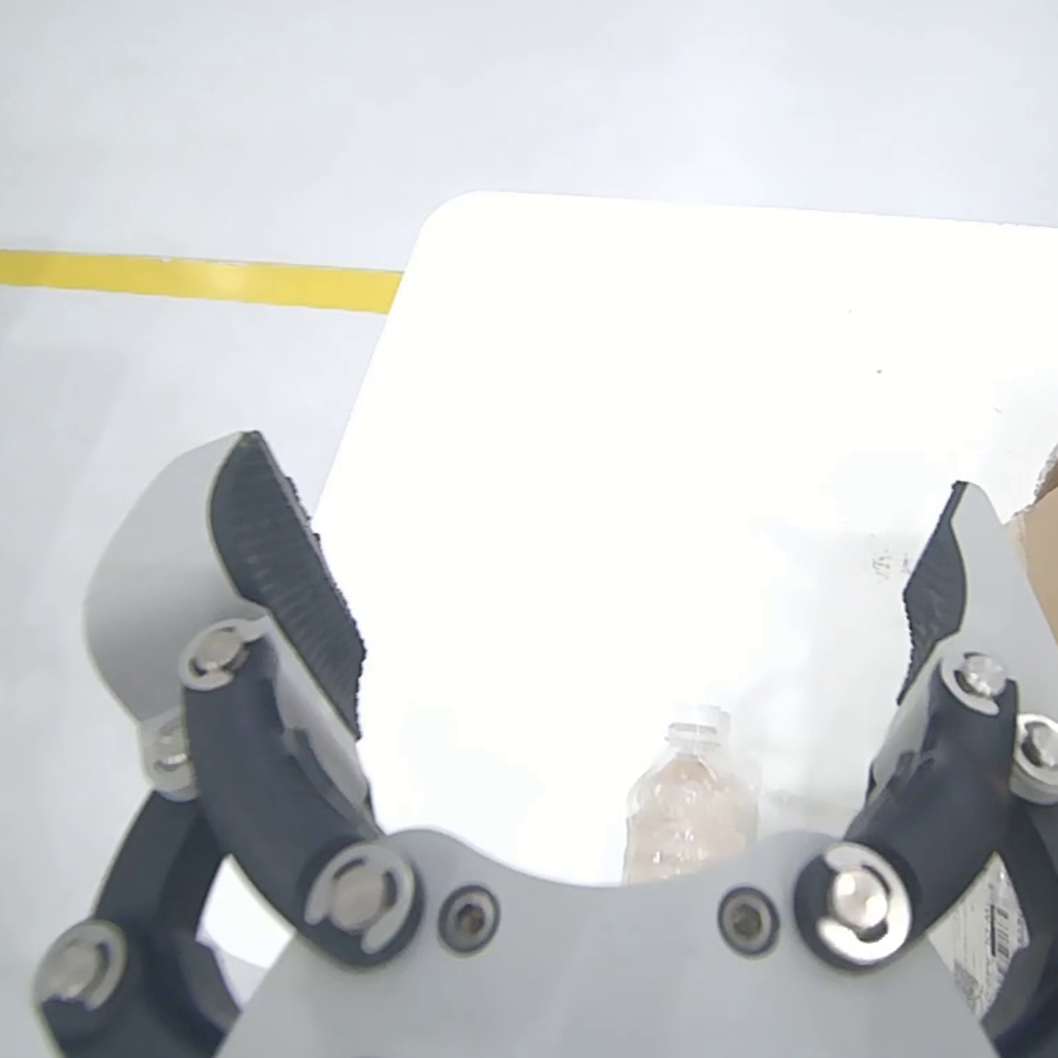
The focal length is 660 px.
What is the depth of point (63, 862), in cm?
100.1
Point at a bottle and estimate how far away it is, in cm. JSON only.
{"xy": [690, 811], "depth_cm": 37.8}
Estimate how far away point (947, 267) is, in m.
0.491
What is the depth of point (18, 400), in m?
1.357
